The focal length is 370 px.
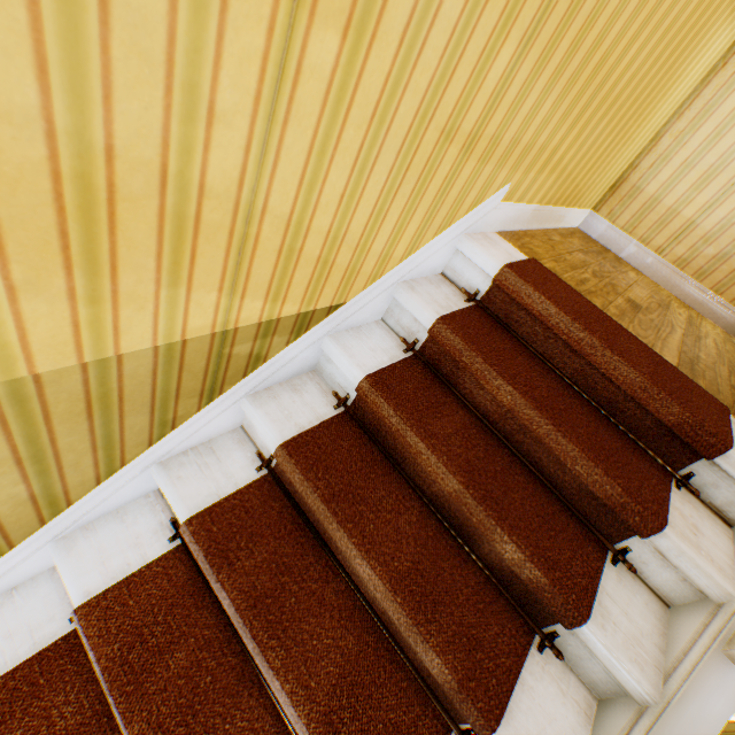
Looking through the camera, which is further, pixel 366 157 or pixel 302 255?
pixel 302 255

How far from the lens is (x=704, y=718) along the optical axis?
102 centimetres

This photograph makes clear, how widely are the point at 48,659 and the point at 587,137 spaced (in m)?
3.22

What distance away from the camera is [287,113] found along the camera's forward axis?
0.75m

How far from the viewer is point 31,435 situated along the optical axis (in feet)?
2.98

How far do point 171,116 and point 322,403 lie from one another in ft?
3.79

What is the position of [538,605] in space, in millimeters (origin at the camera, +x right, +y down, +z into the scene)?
(592, 828, 1276)

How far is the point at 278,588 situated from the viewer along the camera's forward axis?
1.26 metres

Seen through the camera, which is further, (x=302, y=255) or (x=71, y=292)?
(x=302, y=255)

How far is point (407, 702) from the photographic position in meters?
1.20

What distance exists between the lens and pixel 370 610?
4.34 feet

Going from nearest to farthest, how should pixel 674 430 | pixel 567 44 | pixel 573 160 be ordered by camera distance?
pixel 567 44 < pixel 674 430 < pixel 573 160

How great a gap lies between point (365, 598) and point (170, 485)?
828 mm

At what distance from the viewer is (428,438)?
138cm

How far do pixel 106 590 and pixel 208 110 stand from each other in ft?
4.88

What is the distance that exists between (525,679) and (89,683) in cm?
146

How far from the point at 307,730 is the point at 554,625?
859 millimetres

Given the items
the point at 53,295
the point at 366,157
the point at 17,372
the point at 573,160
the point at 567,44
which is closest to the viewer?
the point at 53,295

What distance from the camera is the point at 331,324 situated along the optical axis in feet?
4.97

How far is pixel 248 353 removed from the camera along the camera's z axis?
128cm

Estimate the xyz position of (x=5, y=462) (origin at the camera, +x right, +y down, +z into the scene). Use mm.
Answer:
(-901, 236, 914)

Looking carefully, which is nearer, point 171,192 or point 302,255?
point 171,192

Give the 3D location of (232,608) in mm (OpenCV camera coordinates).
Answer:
(-436, 777, 1188)
